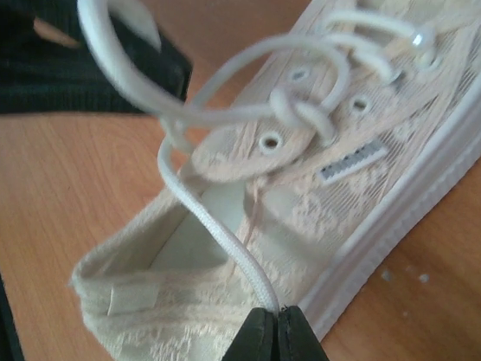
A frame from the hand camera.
Input: Put a dot at the midpoint of the small pale tag at pixel 129,298 and the ribbed sole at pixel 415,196: is the ribbed sole to the dot's right or left?
Output: Right.
Input: If this shot were printed on clear film and looked at from the front, would the small pale tag at pixel 129,298 appear on the left or right of the shoe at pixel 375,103?
Output: Left.
